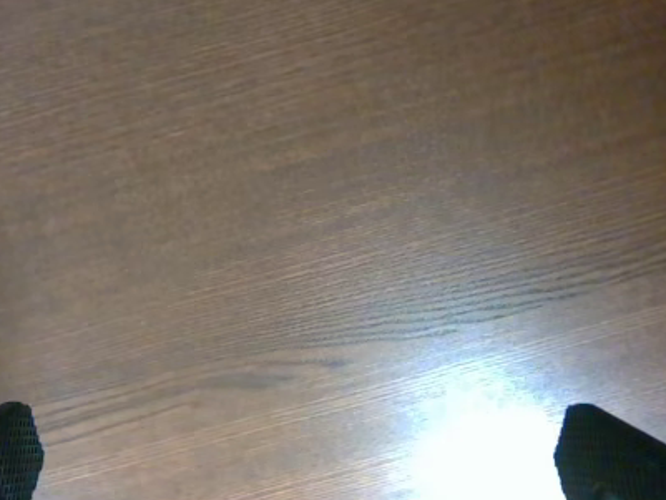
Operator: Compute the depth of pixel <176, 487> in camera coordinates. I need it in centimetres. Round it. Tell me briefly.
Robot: Seen from the camera, pixel <176, 487> lies at a depth of 36 centimetres.
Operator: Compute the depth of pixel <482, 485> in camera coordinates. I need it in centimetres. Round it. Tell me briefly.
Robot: Seen from the camera, pixel <482, 485> lies at a depth of 38 centimetres.
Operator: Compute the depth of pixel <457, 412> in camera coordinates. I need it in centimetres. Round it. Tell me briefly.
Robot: Seen from the camera, pixel <457, 412> lies at a depth of 37 centimetres.
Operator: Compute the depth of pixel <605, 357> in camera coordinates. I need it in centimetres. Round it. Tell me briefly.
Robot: Seen from the camera, pixel <605, 357> lies at a depth of 38 centimetres.
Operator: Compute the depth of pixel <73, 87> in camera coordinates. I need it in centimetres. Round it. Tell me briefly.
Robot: Seen from the camera, pixel <73, 87> lies at a depth of 31 centimetres.
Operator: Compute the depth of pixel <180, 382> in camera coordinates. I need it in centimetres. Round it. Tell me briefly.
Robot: Seen from the camera, pixel <180, 382> lies at a depth of 35 centimetres.
